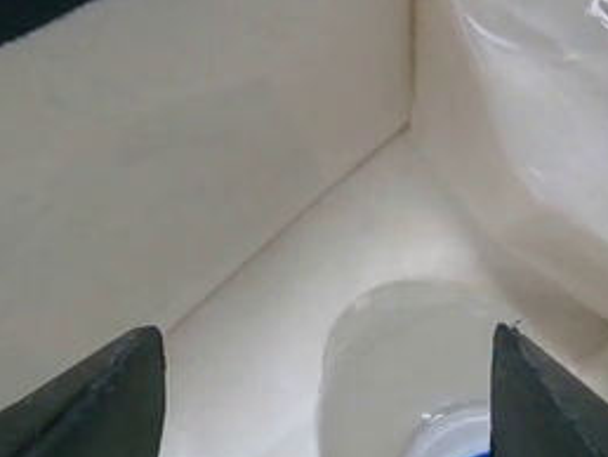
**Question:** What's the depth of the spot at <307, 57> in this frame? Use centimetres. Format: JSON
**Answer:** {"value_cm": 22.6}

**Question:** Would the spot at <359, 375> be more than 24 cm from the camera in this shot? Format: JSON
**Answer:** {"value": true}

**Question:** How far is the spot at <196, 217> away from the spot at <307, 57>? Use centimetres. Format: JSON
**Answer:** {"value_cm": 9.2}

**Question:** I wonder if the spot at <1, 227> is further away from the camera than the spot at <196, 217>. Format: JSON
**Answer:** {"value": false}

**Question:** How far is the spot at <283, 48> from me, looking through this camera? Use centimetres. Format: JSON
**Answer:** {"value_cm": 21.3}

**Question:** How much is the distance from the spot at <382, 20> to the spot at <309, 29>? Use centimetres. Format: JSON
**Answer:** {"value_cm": 2.9}

